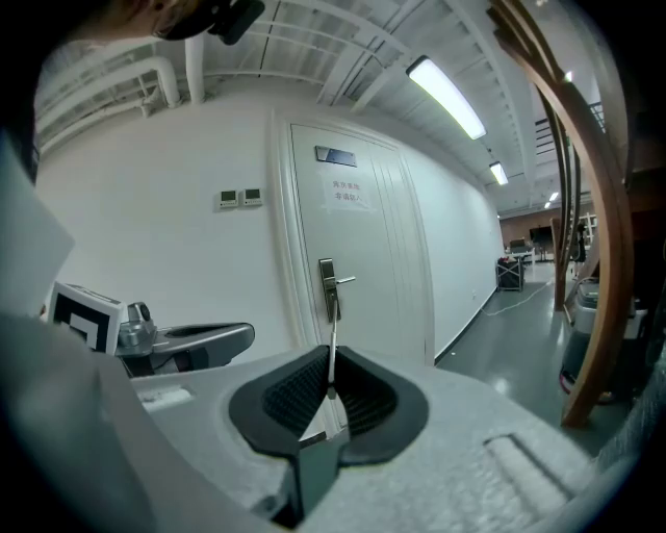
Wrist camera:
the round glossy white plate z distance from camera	no round glossy white plate in view
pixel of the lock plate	[328, 288]
